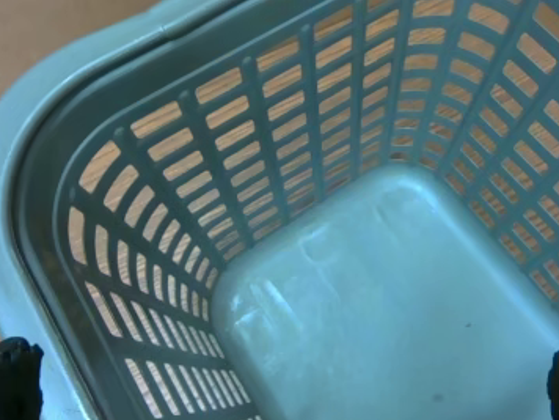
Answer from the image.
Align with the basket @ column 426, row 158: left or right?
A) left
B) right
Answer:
B
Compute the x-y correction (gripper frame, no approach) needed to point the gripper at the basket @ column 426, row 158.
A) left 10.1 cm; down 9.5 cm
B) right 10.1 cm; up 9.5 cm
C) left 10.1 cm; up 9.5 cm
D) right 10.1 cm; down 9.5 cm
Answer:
D
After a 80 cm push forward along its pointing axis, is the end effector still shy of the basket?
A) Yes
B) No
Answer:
B
